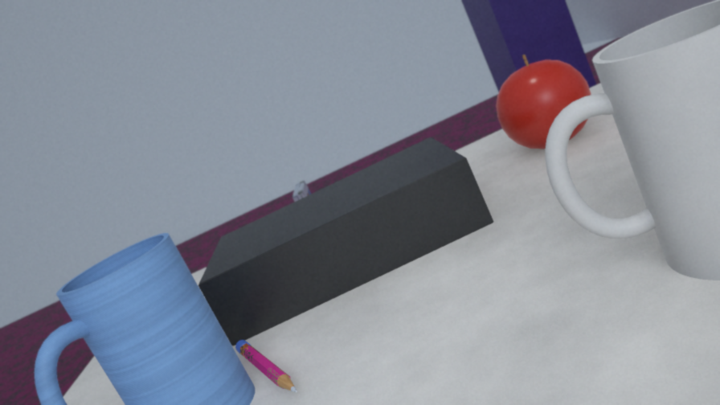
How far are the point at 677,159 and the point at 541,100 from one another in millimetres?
276

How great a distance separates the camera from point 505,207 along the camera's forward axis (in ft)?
1.591

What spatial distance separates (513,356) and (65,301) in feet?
0.753

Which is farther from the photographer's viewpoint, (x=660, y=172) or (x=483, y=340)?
(x=483, y=340)

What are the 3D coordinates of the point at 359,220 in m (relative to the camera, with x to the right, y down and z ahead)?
(0.000, 0.013, 0.458)

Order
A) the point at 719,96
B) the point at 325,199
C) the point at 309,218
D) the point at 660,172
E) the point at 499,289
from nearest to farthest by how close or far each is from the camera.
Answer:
1. the point at 719,96
2. the point at 660,172
3. the point at 499,289
4. the point at 309,218
5. the point at 325,199

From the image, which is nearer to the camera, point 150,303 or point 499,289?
point 150,303

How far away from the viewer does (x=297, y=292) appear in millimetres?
465

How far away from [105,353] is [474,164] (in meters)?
0.407

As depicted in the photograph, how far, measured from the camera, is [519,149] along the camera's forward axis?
24.26 inches

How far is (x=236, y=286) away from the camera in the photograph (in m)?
0.460

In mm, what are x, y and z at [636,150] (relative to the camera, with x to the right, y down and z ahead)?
(122, -23, 284)

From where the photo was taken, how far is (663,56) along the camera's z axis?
0.827 feet

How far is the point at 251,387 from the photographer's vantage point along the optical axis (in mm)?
381

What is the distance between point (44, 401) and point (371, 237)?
230mm

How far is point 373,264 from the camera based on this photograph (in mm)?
465

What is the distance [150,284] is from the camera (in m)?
0.338

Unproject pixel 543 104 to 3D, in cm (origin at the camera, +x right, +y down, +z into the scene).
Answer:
(15.2, -8.1, 53.4)

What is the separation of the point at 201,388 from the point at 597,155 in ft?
1.116

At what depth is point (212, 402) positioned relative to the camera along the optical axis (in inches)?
13.88

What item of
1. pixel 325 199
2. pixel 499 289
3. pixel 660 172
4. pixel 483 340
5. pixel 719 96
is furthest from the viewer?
pixel 325 199

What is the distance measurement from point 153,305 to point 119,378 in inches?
1.79

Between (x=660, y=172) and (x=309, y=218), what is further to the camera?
(x=309, y=218)
